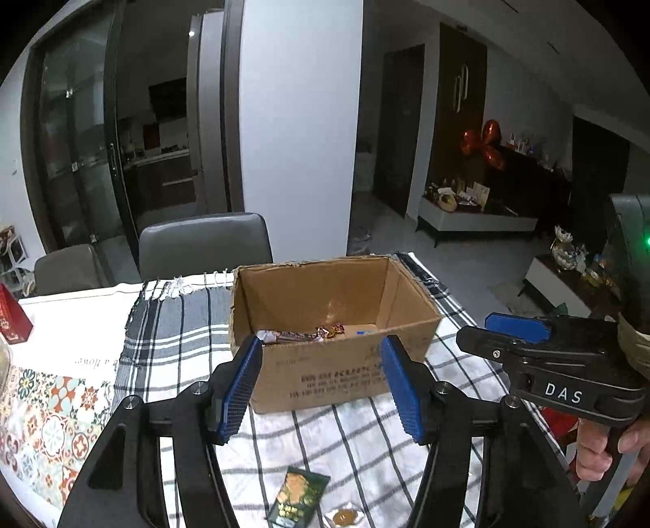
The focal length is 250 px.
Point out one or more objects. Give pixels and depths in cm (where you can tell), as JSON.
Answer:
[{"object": "small amber sweet", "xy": [343, 517]}, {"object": "green packet", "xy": [298, 497]}, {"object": "cardboard box", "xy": [337, 374], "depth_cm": 26.7}]

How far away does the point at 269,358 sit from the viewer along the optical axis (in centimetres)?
22.6

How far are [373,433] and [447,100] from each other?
259.2 cm

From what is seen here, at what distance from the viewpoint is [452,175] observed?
217.4 cm

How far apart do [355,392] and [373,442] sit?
7.7 cm

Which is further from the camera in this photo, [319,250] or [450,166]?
[450,166]

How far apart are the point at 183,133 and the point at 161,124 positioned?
1.297 ft

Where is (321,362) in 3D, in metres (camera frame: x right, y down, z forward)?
(0.000, 0.088, 0.245)

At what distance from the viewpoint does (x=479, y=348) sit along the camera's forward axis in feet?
0.44

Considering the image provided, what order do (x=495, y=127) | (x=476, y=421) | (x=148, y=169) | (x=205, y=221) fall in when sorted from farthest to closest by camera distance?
(x=148, y=169) → (x=495, y=127) → (x=205, y=221) → (x=476, y=421)

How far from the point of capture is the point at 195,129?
111.4 centimetres

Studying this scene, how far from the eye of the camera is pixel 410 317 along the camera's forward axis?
329mm

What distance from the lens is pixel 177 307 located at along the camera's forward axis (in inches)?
18.28

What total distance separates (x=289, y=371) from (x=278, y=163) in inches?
44.74

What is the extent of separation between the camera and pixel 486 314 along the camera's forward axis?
1489mm

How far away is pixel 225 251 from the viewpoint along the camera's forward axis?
1.955ft

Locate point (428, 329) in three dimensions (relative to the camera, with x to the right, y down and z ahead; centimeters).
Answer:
(12.0, 6.0, 25.9)

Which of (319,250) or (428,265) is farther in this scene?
(428,265)
